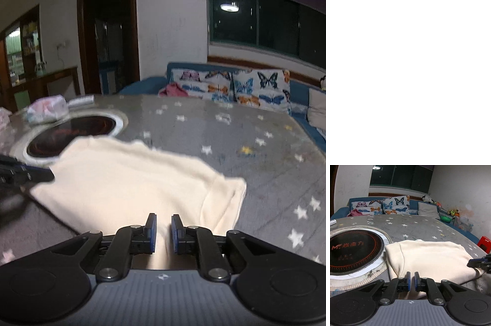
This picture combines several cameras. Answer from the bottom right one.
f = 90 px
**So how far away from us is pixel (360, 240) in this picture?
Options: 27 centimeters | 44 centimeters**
27 centimeters

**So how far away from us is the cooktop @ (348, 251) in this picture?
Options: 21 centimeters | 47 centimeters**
21 centimeters

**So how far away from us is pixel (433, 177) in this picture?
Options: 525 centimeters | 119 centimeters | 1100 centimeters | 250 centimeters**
250 centimeters

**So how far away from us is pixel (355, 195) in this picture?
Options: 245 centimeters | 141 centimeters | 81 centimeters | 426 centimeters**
141 centimeters

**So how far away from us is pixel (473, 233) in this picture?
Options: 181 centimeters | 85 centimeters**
181 centimeters

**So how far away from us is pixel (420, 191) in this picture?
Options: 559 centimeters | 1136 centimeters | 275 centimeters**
275 centimeters

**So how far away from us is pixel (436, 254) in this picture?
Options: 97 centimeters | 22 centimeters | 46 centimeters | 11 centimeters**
22 centimeters

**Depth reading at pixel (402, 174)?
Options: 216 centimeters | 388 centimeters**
216 centimeters

